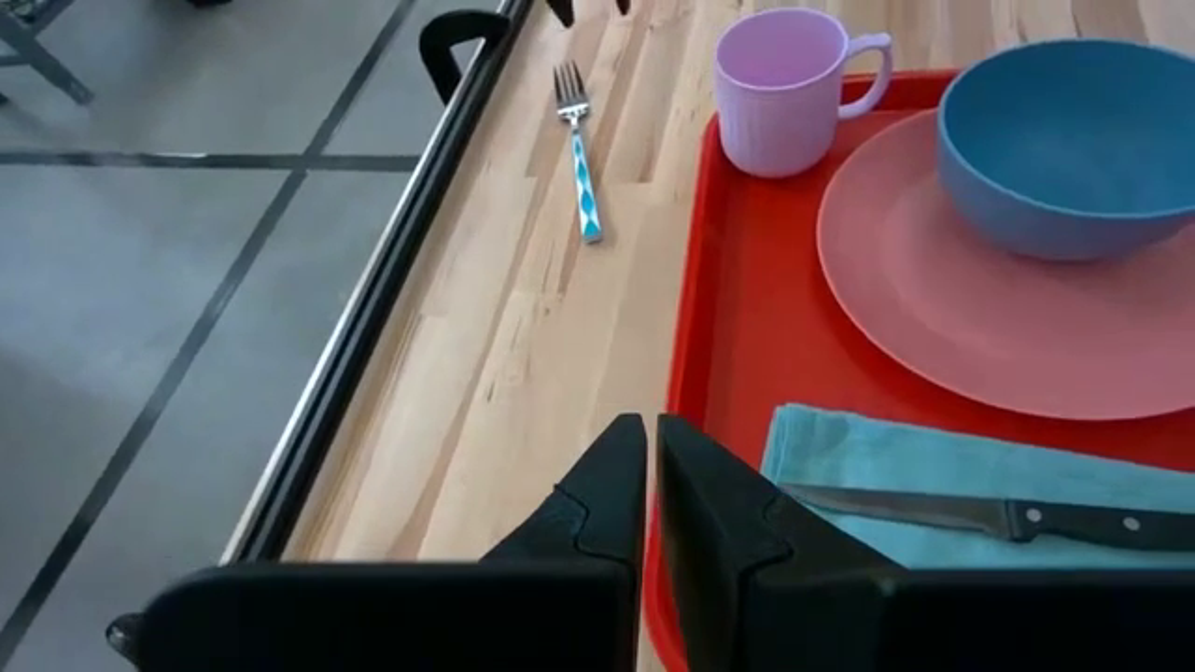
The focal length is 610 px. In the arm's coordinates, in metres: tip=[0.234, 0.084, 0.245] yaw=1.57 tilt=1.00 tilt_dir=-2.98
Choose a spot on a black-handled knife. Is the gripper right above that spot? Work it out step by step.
Black-handled knife: at (1014, 519)
Going straight down, the gripper lands at: (742, 658)
Gap right in the image ≈ 0.144 m
Gap up in the image ≈ 0.056 m
Image right, in the arm's axes = (cos(yaw), sin(yaw)) = (cos(1.57), sin(1.57)) = (0.001, 1.000)
Image up, in the arm's axes = (-sin(yaw), cos(yaw)) = (-1.000, 0.001)
Move = gap right × image right + gap up × image up = 0.144 × (0.001, 1.000) + 0.056 × (-1.000, 0.001) = (-0.056, 0.144) m
Target = tip + move = (0.234, 0.084) + (-0.056, 0.144) = (0.178, 0.228) m
Length of the move = √((-0.056)² + 0.144²) = 0.155 m
Lined up (within 0.02 m)? 0.155 ≥ 0.02, so no
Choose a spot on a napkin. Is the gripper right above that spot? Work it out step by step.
Napkin: at (831, 448)
Going straight down, the gripper lands at: (742, 658)
Gap right in the image ≈ 0.065 m
Gap up in the image ≈ 0.104 m
Image right, in the arm's axes = (cos(yaw), sin(yaw)) = (cos(1.57), sin(1.57)) = (0.001, 1.000)
Image up, in the arm's axes = (-sin(yaw), cos(yaw)) = (-1.000, 0.001)
Move = gap right × image right + gap up × image up = 0.065 × (0.001, 1.000) + 0.104 × (-1.000, 0.001) = (-0.104, 0.065) m
Target = tip + move = (0.234, 0.084) + (-0.104, 0.065) = (0.130, 0.149) m
Length of the move = √((-0.104)² + 0.065²) = 0.123 m
Lined up (within 0.02 m)? 0.123 ≥ 0.02, so no
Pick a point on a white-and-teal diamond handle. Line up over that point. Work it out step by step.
White-and-teal diamond handle: at (587, 202)
Going straight down, the gripper lands at: (742, 658)
Gap right in the image ≈ -0.076 m
Gap up in the image ≈ 0.325 m
Image right, in the arm's axes = (cos(yaw), sin(yaw)) = (cos(1.57), sin(1.57)) = (0.001, 1.000)
Image up, in the arm's axes = (-sin(yaw), cos(yaw)) = (-1.000, 0.001)
Move = gap right × image right + gap up × image up = -0.076 × (0.001, 1.000) + 0.325 × (-1.000, 0.001) = (-0.325, -0.076) m
Target = tip + move = (0.234, 0.084) + (-0.325, -0.076) = (-0.091, 0.008) m
Length of the move = √((-0.325)² + (-0.076)²) = 0.334 m
Lined up already (within 0.02 m)? 0.334 ≥ 0.02, so no
